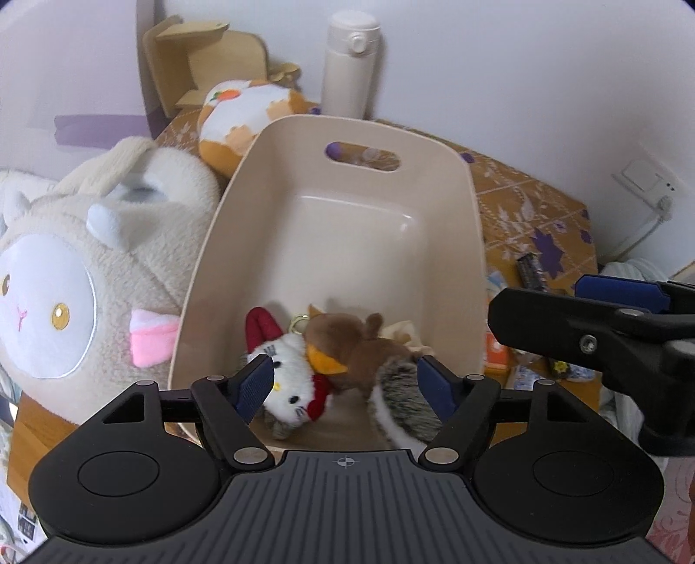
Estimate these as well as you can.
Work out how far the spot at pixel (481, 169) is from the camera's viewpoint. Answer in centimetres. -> 46.4
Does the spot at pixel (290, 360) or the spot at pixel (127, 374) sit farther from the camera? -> spot at pixel (290, 360)
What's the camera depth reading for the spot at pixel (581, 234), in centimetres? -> 43.6
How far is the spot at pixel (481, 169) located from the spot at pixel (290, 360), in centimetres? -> 41.6
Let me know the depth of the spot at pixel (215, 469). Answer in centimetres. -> 5.5
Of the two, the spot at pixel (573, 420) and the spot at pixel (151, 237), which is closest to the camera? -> spot at pixel (573, 420)
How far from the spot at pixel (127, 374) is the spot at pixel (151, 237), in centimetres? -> 10.7
